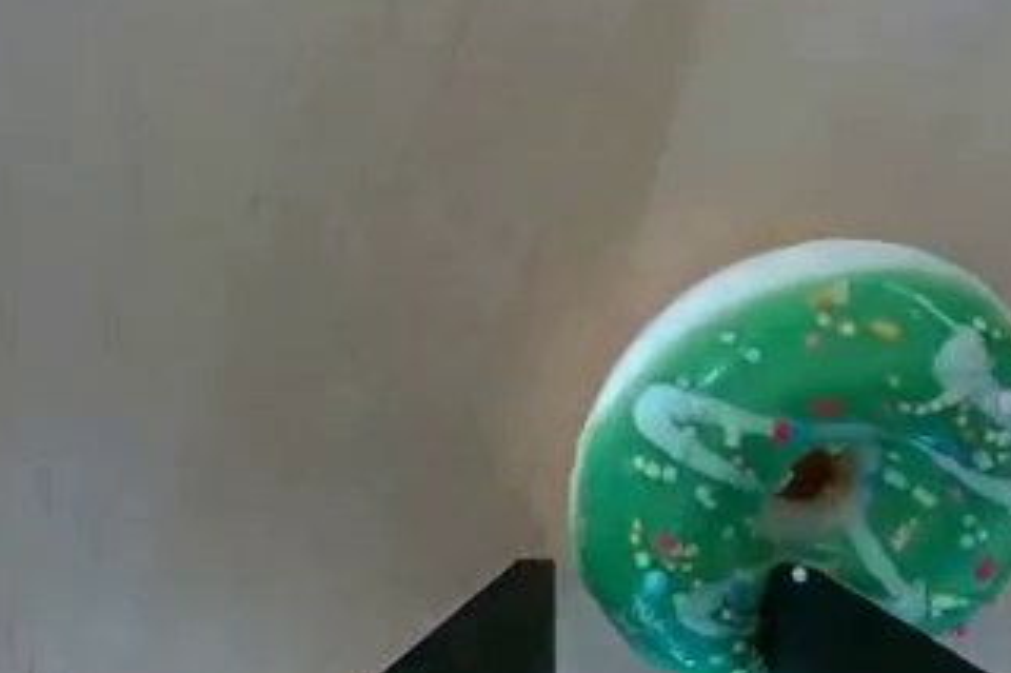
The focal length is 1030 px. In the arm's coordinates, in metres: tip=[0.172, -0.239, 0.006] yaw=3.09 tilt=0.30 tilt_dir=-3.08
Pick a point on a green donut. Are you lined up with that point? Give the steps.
Green donut: at (819, 428)
Spot straight below the gripper: (680, 617)
Gap right in the picture ≈ 0.011 m
Gap up in the picture ≈ 0.023 m
Picture right, in the arm's axes = (cos(yaw), sin(yaw)) = (cos(3.09), sin(3.09)) = (-0.999, 0.052)
Picture up, in the arm's axes = (-sin(yaw), cos(yaw)) = (-0.052, -0.999)
Move = gap right × picture right + gap up × picture up = 0.011 × (-0.999, 0.052) + 0.023 × (-0.052, -0.999) = (-0.012, -0.022) m
Goal = tip + move = (0.172, -0.239) + (-0.012, -0.022) = (0.160, -0.261) m
Length of the move = √((-0.012)² + (-0.022)²) = 0.025 m
Lined up (within 0.02 m)? 0.025 ≥ 0.02, so no
